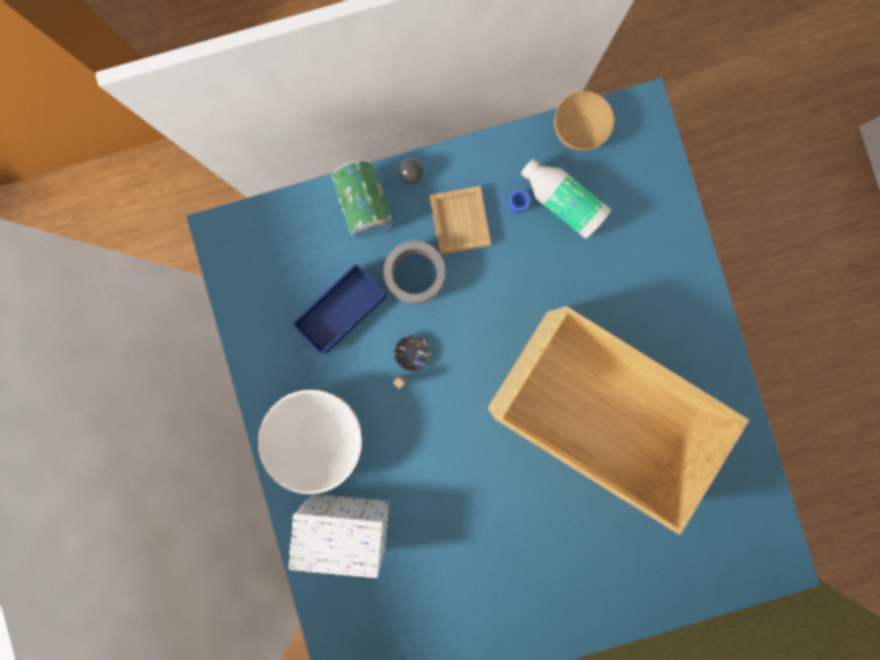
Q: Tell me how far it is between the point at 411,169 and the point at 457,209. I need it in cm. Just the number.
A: 10.2
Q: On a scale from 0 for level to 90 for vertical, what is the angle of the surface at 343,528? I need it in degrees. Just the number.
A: 0
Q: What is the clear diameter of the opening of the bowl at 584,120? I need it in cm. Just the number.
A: 9.6
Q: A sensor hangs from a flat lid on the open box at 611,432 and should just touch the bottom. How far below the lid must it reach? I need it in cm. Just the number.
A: 11.7
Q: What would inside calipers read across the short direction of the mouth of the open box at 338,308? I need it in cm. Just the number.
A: 6.6
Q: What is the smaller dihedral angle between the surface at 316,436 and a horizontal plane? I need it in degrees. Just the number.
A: 0
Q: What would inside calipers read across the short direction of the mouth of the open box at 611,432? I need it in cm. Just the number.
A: 18.5
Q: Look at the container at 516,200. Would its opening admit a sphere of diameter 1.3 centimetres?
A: yes
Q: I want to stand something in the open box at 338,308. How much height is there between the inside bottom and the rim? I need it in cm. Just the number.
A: 2.9
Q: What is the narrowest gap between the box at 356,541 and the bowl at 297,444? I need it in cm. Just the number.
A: 2.3
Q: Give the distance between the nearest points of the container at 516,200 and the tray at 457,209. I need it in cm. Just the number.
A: 4.3
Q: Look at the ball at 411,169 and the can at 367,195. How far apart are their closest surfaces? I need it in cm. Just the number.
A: 3.5
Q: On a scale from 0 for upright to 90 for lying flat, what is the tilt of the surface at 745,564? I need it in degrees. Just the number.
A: 90
